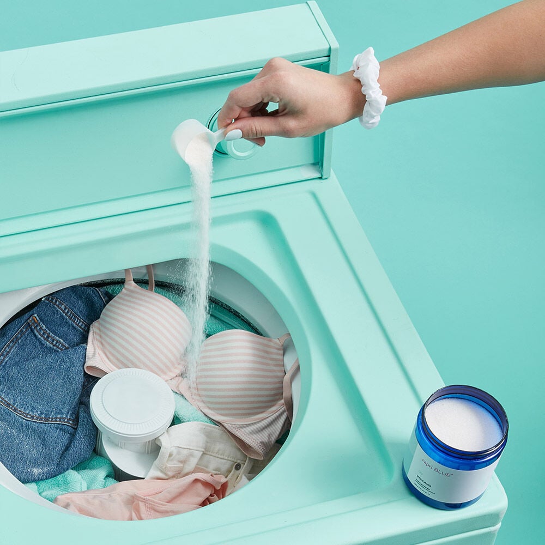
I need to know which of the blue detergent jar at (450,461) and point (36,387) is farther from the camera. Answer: Probably point (36,387).
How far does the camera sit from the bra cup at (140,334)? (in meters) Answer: Roughly 1.91 metres.
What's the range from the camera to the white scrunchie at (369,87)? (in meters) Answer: Its depth is about 1.68 metres.
